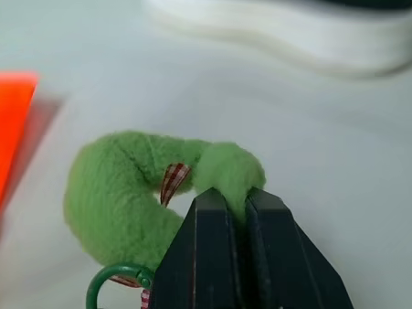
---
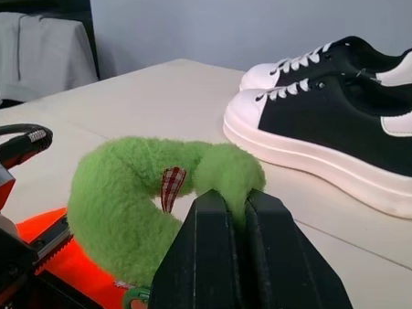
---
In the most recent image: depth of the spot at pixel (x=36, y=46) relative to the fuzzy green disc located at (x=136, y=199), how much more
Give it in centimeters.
102.0 centimetres.
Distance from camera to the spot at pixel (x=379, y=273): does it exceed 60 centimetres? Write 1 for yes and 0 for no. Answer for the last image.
0
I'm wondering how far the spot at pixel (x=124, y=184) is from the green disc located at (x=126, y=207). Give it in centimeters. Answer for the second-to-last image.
0.7 centimetres.
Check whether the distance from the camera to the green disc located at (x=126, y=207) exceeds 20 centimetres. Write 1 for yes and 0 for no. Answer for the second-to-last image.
0
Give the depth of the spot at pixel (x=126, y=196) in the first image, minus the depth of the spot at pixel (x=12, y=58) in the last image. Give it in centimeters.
-103.8 centimetres.
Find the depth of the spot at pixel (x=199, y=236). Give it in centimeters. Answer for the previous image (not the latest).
7.0 centimetres.
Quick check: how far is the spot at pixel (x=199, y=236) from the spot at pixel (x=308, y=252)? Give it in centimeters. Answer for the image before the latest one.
2.1 centimetres.
